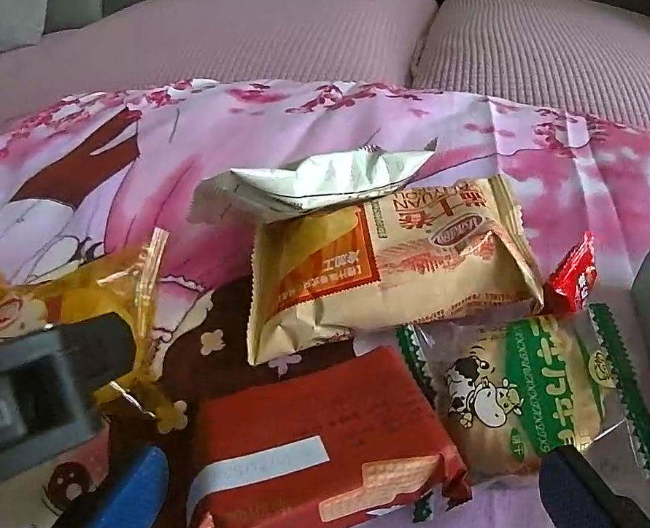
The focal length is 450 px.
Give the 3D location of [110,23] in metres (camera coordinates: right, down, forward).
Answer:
(-0.382, -0.436, 0.652)

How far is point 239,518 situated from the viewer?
83 millimetres

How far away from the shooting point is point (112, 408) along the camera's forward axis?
14.2 centimetres

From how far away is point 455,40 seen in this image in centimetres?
41.3

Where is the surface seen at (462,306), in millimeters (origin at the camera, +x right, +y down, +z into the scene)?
(43, 13, 134)

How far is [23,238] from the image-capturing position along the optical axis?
8.03 inches

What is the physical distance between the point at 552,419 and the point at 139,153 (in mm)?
247

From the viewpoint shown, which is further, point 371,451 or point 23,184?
point 23,184

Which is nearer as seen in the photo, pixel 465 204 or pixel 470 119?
pixel 465 204

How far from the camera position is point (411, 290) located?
13.1 centimetres

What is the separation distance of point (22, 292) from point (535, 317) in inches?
6.55

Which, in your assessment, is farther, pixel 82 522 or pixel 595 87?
pixel 595 87

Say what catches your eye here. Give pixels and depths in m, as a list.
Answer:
- silver packet (328, 179): 0.143 m
- small red packet (576, 274): 0.131 m
- green cow-print biscuit packet (525, 398): 0.111 m

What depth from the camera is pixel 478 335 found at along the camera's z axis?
0.131 meters

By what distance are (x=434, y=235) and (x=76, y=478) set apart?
0.475ft

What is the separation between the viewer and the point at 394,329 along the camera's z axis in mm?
151

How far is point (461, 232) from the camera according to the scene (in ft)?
0.447

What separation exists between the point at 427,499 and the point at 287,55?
397 mm
